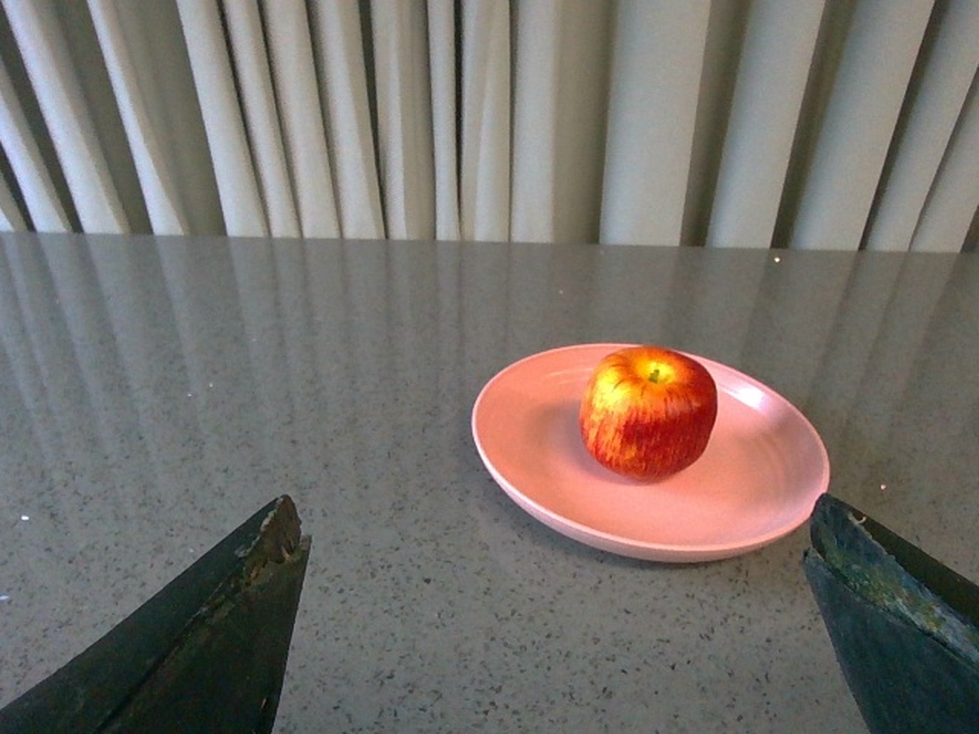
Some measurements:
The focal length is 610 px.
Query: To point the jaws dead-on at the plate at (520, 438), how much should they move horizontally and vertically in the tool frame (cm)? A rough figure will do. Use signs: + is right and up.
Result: (1, -15)
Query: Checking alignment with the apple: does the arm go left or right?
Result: right
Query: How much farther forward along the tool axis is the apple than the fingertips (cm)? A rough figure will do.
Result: 18
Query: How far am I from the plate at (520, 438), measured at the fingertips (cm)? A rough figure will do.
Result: 27
